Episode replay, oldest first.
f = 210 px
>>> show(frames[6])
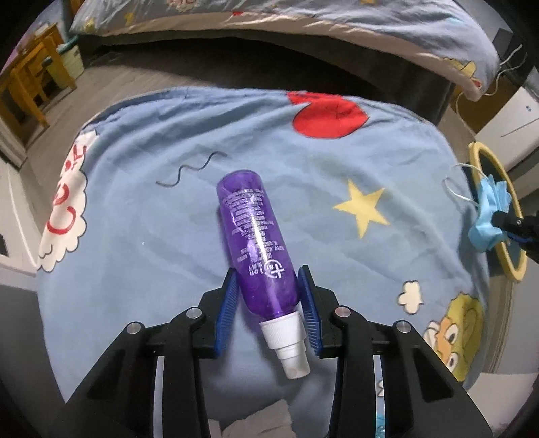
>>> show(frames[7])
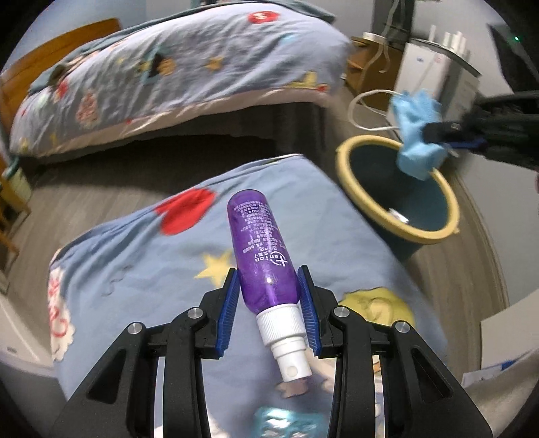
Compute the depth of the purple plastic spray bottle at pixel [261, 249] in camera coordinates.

108 mm.

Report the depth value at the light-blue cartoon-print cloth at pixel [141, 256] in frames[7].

233 mm.

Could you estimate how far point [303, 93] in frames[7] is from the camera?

319 mm.

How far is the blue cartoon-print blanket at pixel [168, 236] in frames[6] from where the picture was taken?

134 mm.

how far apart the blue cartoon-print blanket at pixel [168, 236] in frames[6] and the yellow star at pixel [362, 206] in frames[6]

152 mm.

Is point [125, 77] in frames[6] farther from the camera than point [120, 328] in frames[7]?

Yes.

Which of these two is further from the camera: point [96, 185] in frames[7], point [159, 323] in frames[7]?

Point [96, 185] in frames[7].

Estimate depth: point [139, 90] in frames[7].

415 mm.

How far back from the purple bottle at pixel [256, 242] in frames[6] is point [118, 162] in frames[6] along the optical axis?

34 mm.

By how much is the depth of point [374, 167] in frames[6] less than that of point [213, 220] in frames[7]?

99 mm.

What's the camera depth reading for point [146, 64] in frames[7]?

372 mm.

